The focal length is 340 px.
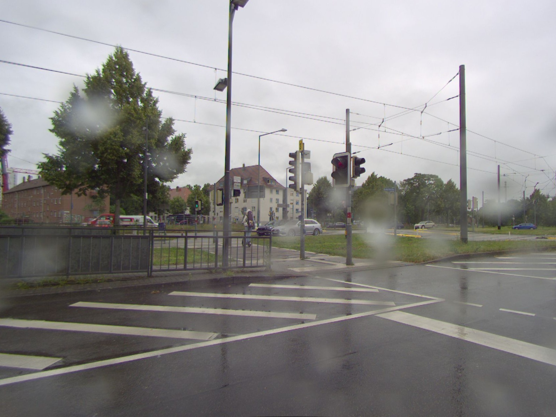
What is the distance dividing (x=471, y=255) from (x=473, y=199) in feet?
90.1

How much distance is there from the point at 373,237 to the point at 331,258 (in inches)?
443

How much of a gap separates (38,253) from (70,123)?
76.5 ft

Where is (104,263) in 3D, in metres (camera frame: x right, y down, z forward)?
(-3.38, 1.03, 6.84)

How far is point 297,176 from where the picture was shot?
1209cm

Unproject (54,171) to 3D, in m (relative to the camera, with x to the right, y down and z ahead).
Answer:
(-16.62, -2.63, 26.21)

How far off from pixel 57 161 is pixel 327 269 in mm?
26022

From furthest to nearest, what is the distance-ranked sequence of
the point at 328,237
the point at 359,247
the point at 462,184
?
1. the point at 328,237
2. the point at 462,184
3. the point at 359,247

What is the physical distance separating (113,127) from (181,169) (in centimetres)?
863

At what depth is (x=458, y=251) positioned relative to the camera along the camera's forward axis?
1129cm

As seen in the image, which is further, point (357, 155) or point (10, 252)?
point (357, 155)

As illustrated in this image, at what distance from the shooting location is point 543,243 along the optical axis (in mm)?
14300

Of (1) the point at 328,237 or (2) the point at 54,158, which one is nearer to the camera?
(1) the point at 328,237

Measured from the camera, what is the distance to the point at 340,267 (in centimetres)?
920

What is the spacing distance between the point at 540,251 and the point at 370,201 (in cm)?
6228

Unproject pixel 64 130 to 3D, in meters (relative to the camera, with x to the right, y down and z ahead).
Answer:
(-15.70, -5.54, 25.99)

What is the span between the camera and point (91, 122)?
87.0ft

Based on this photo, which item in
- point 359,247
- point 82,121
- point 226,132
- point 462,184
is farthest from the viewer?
point 82,121

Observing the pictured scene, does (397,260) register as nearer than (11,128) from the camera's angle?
Yes

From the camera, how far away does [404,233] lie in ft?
82.7

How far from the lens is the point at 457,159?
53.9 feet

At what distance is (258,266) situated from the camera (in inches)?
345

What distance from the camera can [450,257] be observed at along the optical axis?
430 inches
